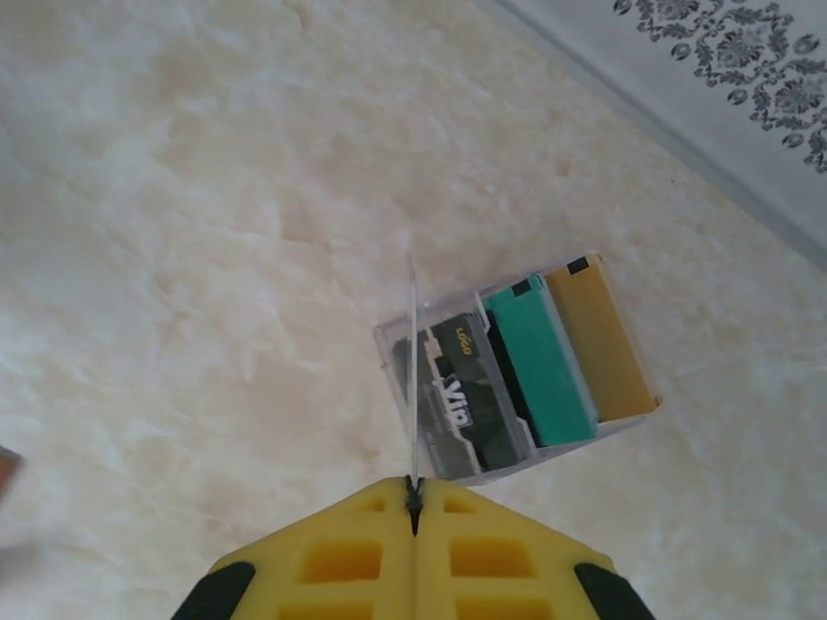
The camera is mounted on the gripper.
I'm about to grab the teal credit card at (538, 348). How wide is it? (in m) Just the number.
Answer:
0.04
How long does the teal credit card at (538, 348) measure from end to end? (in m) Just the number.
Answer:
0.09
